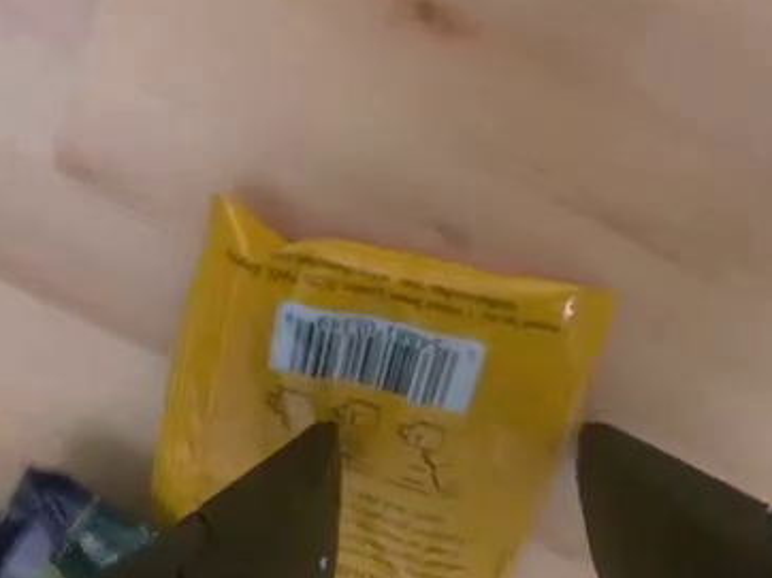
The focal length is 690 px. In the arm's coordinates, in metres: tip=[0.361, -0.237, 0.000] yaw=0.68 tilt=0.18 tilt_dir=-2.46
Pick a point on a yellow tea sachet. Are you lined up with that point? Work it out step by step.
Yellow tea sachet: pixel (378, 427)
Spot straight below the gripper: (469, 448)
Offset right in the picture ≈ -0.015 m
Offset up in the picture ≈ 0.003 m
Picture right, in the arm's axes = (cos(yaw), sin(yaw)) = (cos(0.68), sin(0.68)) = (0.778, 0.629)
Picture up, in the arm's axes = (-sin(yaw), cos(yaw)) = (-0.629, 0.778)
Move = offset right · picture right + offset up · picture up = -0.015 · (0.778, 0.629) + 0.003 · (-0.629, 0.778) = (-0.014, -0.007) m
Goal = tip + move = (0.361, -0.237) + (-0.014, -0.007) = (0.347, -0.244) m
Length of the move = √((-0.014)² + (-0.007)²) = 0.016 m
Lined up (within 0.02 m)? 0.016 < 0.02, so yes
